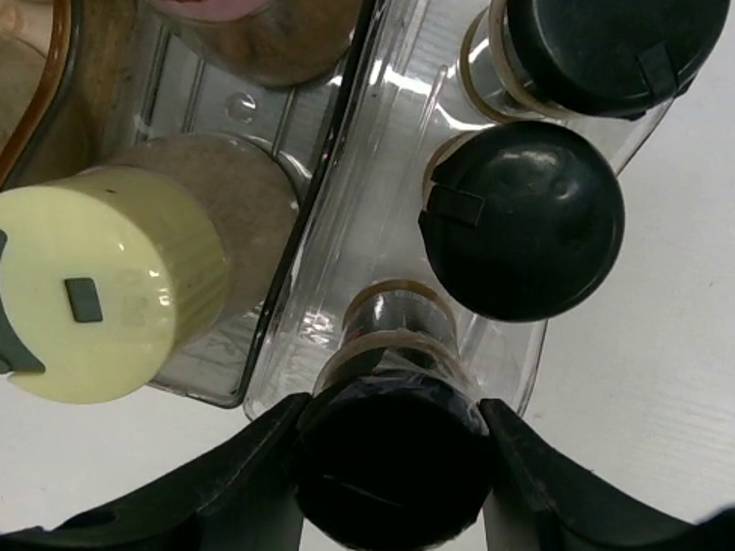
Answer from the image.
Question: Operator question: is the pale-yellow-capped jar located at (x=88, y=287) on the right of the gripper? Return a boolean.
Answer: False

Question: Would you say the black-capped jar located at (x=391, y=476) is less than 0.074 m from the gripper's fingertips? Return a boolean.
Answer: True

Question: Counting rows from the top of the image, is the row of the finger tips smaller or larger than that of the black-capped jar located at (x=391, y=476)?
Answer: Smaller

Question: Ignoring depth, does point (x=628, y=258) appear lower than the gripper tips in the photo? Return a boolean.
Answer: False

